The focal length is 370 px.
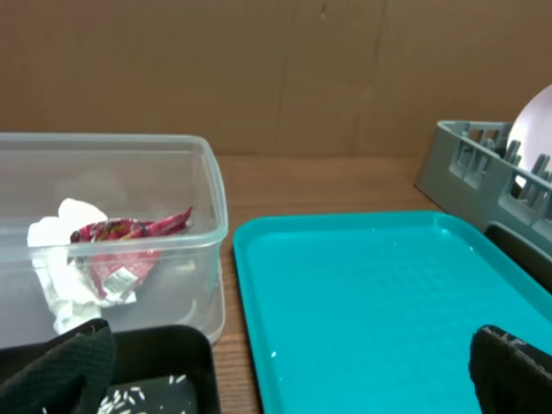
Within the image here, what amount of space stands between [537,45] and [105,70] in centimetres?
70.5

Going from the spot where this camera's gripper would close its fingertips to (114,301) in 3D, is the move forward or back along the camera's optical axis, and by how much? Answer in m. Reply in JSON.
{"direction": "forward", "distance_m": 0.169}

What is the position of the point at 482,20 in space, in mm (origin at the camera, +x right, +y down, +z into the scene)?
(334, -302, 583)

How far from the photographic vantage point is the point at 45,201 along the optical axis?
1.248ft

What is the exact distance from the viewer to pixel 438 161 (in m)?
0.535

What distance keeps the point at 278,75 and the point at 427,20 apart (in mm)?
247

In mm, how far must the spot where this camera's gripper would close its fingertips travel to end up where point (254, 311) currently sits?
229

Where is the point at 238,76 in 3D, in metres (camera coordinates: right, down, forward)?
(-0.055, -0.194, 0.559)

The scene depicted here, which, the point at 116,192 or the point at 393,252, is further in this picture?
the point at 393,252

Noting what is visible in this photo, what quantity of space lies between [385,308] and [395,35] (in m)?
0.436

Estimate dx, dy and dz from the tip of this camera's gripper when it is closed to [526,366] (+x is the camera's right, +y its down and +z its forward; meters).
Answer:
(0.046, -0.002, -0.024)

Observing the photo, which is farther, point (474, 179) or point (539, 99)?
point (539, 99)

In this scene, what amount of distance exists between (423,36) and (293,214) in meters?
0.367

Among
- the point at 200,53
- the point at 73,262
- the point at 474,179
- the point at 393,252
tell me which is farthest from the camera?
the point at 200,53

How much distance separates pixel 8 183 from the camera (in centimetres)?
36.2

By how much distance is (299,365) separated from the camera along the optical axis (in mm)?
281

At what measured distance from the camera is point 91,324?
0.292 ft

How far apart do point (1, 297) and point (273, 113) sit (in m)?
0.452

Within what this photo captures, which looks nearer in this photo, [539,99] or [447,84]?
[539,99]

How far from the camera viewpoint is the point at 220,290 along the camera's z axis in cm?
33.3

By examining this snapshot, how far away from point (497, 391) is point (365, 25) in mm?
574

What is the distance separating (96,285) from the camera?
0.263 metres

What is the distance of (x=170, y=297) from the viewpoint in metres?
0.262

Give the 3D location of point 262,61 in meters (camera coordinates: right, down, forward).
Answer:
(-0.019, -0.215, 0.553)

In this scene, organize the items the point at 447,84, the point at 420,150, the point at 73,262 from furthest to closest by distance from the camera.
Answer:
the point at 420,150 → the point at 447,84 → the point at 73,262

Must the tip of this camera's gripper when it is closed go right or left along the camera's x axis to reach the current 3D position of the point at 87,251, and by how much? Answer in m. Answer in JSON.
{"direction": "left", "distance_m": 0.112}

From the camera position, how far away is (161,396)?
0.249m
